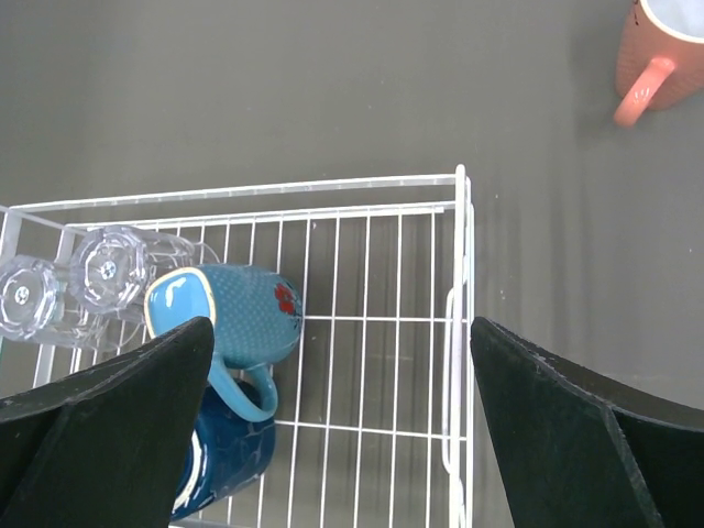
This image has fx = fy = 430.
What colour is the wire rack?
White.

How far laterally do the gripper fingers have to travel to be aligned with the salmon-pink mug at (661, 48) in cm? Answer in a sentence.
For the fingers to line up with the salmon-pink mug at (661, 48), the hand should shift 20.3cm right.

After going 40cm forward, am I still short of the salmon-pink mug at (661, 48)? (Y/N)
N.

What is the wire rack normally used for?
Holding or drying dishes.

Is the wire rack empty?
No, it holds cups and glasses.

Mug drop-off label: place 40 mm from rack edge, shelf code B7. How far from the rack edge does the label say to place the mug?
40 mm.

